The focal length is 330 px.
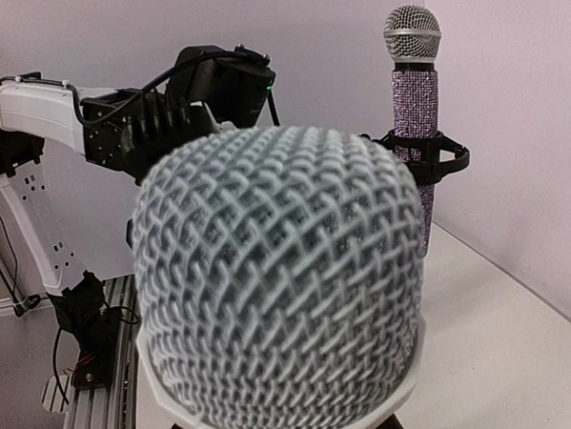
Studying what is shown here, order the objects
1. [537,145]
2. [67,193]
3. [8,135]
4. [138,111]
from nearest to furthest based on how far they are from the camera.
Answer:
[138,111]
[8,135]
[537,145]
[67,193]

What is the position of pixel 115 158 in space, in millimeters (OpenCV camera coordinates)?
(-138, -45, 239)

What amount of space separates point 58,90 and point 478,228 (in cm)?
78.3

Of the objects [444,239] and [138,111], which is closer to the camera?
[138,111]

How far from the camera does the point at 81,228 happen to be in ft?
1.950

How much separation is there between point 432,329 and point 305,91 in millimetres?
493

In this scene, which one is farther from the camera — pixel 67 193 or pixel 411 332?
pixel 67 193

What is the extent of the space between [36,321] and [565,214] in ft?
3.497

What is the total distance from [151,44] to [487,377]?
767 millimetres

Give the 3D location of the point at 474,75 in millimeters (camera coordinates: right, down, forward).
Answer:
(384, -281, 550)

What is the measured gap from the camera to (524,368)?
356mm

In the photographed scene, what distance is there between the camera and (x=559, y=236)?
0.438 meters

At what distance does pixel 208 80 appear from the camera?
20.7 cm

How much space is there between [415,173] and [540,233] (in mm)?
428

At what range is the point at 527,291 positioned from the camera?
493 mm

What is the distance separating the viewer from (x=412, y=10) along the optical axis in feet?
0.719

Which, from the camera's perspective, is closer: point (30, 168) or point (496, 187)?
point (30, 168)

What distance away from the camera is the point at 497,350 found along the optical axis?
0.402 metres

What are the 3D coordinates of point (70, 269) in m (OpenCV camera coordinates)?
(-0.323, 0.083, 0.415)

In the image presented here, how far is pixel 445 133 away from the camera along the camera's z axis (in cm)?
68.7

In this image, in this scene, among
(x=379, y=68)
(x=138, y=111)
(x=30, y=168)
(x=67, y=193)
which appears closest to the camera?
(x=138, y=111)

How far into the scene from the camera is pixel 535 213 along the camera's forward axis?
0.484m

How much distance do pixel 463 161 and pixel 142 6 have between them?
1.870ft
